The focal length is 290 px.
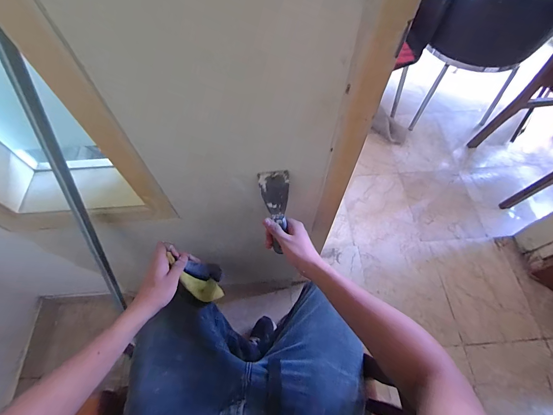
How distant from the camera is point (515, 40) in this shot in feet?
3.836

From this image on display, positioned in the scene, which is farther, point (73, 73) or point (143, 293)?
point (143, 293)

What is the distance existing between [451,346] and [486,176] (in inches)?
37.51

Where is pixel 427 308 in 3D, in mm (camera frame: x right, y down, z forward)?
(567, 380, 1097)

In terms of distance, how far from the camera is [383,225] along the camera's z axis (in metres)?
1.344

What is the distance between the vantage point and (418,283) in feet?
3.750

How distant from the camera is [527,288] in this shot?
112.6 cm

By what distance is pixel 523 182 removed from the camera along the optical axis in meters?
1.455

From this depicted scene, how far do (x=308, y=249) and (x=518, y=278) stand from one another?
1.116 meters

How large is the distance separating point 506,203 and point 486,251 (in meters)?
0.273

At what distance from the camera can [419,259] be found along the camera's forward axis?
119.9 cm

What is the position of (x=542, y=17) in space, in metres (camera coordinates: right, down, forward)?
(0.980, -0.701, 1.079)

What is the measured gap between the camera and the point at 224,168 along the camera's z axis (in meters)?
0.476

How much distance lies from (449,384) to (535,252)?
116.6 centimetres

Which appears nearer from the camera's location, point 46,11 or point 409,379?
point 46,11

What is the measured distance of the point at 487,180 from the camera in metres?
1.515

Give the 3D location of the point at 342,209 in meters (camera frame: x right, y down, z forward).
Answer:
(0.315, 0.010, 1.398)

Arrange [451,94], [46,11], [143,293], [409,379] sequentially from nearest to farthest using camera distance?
1. [46,11]
2. [409,379]
3. [143,293]
4. [451,94]

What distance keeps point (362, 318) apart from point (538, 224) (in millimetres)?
1159

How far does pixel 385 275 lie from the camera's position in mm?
1183

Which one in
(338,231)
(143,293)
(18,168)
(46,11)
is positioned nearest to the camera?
(46,11)

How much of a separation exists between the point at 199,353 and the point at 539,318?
1.216 meters

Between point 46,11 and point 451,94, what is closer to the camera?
point 46,11
